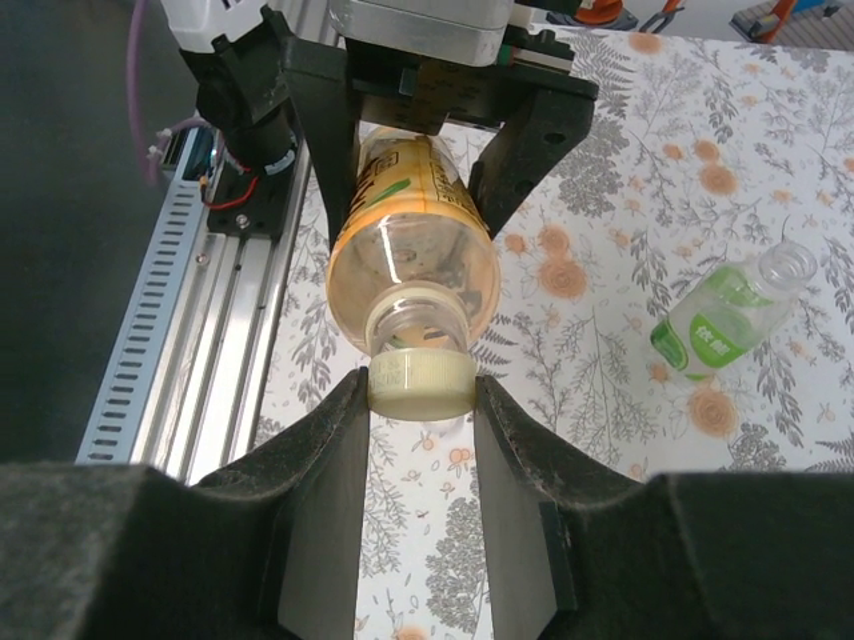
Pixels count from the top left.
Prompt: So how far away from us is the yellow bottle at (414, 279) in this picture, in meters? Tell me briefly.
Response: The estimated depth of the yellow bottle at (414, 279) from the camera is 0.16 meters.

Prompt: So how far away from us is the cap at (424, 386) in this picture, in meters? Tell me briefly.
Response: The estimated depth of the cap at (424, 386) from the camera is 0.14 meters.

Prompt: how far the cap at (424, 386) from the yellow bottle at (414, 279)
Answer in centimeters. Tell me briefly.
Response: The distance from the cap at (424, 386) to the yellow bottle at (414, 279) is 4 centimeters.

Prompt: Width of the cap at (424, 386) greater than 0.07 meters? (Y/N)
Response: N

